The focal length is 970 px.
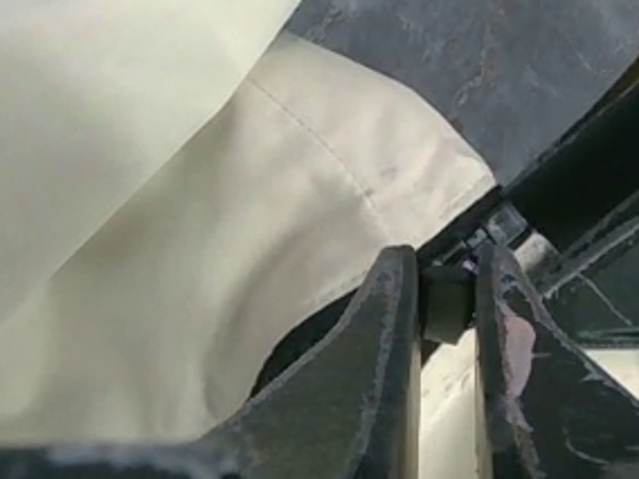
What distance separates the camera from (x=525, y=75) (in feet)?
1.003

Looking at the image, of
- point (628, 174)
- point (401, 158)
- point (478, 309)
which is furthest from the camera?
point (401, 158)

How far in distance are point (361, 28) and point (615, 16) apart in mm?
118

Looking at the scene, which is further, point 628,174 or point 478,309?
point 628,174

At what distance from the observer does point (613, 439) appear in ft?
0.252

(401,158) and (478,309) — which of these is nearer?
(478,309)

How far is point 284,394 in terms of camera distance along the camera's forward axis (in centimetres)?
9.2

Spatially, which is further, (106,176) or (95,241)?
(95,241)

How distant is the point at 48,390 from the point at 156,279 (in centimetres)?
2.7

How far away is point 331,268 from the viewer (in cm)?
18.5

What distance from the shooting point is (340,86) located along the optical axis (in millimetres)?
195

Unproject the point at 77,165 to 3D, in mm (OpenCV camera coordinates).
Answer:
(-40, -13, 170)

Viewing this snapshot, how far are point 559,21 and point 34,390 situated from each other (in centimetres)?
21.3

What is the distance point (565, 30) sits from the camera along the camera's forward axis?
0.322 metres

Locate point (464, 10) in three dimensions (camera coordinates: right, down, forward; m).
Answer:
(0.046, -0.072, 0.298)

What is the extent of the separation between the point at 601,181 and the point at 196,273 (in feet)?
0.258

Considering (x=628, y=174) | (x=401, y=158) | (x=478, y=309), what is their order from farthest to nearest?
(x=401, y=158) > (x=628, y=174) > (x=478, y=309)

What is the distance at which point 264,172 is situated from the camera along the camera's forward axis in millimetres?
191

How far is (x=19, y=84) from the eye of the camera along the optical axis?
0.539 feet

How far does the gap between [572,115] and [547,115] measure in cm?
1.2

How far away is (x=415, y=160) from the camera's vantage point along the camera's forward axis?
18.8 cm

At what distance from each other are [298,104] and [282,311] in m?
0.040

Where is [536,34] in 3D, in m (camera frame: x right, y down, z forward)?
(0.072, -0.068, 0.313)
